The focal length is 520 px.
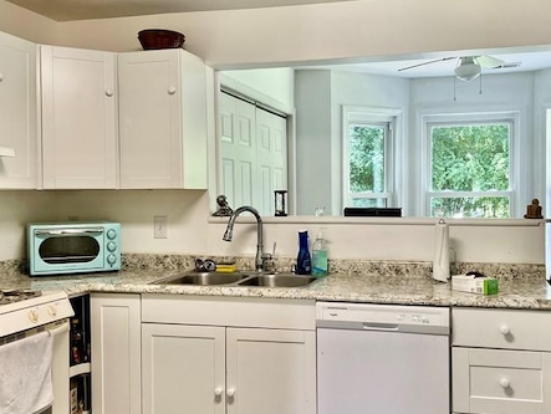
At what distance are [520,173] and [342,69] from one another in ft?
6.45

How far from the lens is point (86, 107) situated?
2.90 metres

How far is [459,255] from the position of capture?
271 cm

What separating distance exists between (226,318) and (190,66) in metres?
1.37

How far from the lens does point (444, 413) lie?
7.13 feet

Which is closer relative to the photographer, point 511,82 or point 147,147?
point 147,147

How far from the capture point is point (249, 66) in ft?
10.1

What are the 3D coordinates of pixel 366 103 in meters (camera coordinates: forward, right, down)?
(4.79, 0.84, -0.96)

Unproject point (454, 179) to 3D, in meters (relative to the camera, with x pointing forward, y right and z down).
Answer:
(5.06, 1.78, -0.27)

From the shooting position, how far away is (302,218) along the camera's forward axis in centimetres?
298

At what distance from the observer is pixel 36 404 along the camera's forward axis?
7.24 feet

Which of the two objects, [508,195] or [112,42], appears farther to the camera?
[508,195]

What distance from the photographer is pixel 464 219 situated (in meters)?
2.72

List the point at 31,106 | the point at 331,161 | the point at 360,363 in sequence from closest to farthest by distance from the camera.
1. the point at 360,363
2. the point at 31,106
3. the point at 331,161

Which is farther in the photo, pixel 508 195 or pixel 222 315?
pixel 508 195

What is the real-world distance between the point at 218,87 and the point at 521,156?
3.10 metres

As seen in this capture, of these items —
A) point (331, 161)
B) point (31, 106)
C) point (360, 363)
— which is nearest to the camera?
point (360, 363)

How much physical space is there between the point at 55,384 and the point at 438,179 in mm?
3891

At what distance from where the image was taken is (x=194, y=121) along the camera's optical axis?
2942 millimetres

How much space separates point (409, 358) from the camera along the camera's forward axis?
7.27 feet

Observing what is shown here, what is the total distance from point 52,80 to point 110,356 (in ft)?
4.76

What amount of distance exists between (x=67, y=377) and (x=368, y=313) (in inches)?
53.6

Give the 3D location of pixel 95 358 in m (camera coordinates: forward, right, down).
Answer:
(2.70, -0.88, 0.75)
